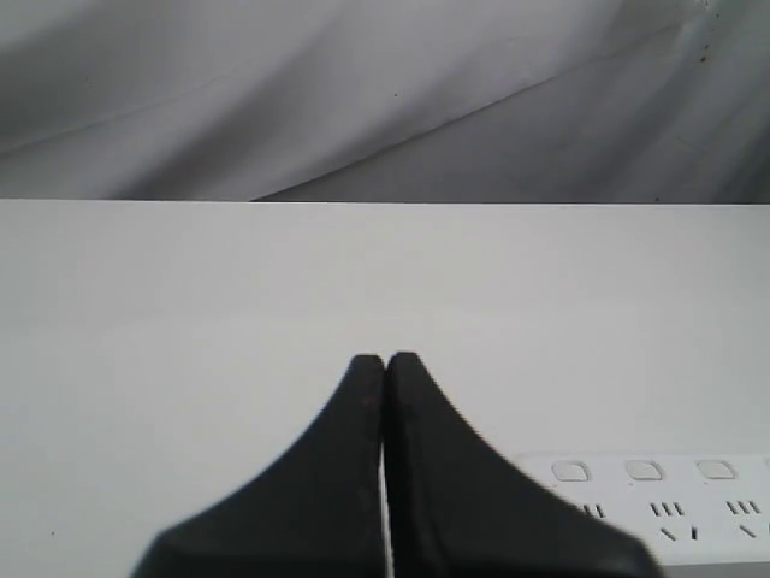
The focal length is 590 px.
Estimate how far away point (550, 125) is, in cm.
98.4
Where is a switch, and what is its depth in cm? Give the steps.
Pixel: (566, 470)
Edge pixels: (552, 471), (588, 471)
Size in the image = 588 − 552 = 36 px
True size ≈ 2.0 cm
Depth = focal length × true size ÷ size in the image = 590 × 2.0 ÷ 36 = 32.8 cm
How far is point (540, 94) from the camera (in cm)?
95.2
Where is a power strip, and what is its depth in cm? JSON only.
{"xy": [699, 508], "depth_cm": 30.8}
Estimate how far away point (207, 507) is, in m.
0.327
